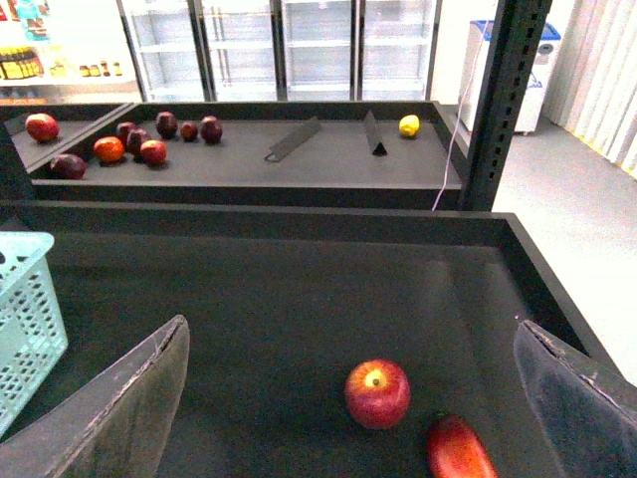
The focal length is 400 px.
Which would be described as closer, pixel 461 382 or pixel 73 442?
pixel 73 442

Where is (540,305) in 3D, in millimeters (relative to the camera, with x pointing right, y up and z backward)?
(356, -98, -630)

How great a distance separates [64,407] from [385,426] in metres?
0.464

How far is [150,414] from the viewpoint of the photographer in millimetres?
80

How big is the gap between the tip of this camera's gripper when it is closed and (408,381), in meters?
0.472

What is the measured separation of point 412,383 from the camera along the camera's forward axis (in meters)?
0.526

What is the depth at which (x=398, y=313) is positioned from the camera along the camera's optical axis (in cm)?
65.8

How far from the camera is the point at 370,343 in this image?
595 mm

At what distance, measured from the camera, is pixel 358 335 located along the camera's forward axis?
0.612 meters

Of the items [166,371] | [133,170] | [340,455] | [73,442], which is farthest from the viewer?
[133,170]

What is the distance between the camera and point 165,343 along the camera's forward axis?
8.5 cm

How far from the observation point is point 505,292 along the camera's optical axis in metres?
0.694

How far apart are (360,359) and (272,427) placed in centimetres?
15.2

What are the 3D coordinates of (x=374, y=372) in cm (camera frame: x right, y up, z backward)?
(7.2, -16.6, -50.8)

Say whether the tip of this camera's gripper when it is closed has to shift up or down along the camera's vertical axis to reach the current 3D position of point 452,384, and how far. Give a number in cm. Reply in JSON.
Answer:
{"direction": "down", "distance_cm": 16.6}

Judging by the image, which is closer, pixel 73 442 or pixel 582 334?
pixel 73 442

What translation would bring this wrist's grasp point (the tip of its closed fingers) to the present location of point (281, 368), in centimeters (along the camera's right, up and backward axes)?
(-6.1, -15.4, -45.8)

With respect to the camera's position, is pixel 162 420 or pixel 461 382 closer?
pixel 162 420

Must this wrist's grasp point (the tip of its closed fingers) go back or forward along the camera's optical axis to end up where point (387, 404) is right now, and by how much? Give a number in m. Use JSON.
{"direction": "forward", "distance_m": 0.372}

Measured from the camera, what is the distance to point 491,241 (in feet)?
2.595

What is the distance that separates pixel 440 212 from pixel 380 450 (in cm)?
48.4

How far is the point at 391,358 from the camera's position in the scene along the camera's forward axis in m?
0.567

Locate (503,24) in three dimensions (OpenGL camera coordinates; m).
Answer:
(0.290, 0.345, -0.617)

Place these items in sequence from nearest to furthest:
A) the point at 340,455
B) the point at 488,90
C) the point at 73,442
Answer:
the point at 73,442, the point at 340,455, the point at 488,90

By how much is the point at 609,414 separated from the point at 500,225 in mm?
765

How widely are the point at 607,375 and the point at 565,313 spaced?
0.581 m

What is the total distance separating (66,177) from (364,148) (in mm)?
859
